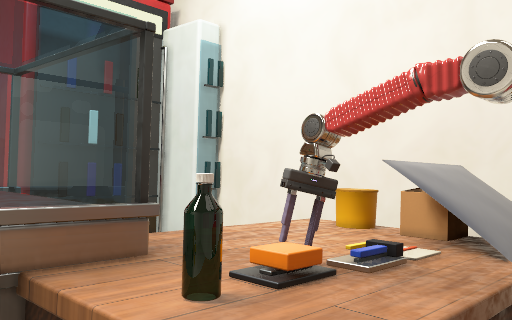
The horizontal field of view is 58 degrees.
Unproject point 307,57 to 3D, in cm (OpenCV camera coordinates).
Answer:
(30.4, -60.4, 274.0)

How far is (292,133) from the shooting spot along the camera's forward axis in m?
2.80

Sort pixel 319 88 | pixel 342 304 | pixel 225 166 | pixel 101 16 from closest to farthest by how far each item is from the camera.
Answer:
1. pixel 342 304
2. pixel 101 16
3. pixel 319 88
4. pixel 225 166

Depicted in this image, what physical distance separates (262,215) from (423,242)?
1467 millimetres

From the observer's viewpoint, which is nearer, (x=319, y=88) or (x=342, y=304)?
(x=342, y=304)

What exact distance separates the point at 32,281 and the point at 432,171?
1304 mm

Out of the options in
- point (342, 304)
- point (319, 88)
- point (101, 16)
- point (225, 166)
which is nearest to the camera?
point (342, 304)

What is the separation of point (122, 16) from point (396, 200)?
1.65 m

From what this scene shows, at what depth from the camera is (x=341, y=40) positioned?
2.58 metres

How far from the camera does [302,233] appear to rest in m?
1.72

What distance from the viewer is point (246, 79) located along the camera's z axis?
10.122 ft

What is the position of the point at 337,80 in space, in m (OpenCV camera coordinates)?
(0.454, -0.443, 2.588)

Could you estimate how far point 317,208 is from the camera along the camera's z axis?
1.12m

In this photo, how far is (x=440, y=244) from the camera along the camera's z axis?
154.0 centimetres

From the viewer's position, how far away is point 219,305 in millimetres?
778

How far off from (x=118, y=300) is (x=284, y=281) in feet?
1.02

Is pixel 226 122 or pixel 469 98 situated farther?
pixel 226 122

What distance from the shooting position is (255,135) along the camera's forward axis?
301.0cm

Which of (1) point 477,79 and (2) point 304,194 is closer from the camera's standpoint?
(1) point 477,79

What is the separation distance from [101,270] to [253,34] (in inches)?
91.52

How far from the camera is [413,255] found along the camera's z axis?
1269 mm

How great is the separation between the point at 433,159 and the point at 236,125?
1.37 m

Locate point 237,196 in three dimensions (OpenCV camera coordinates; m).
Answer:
(-0.124, 0.244, 3.104)
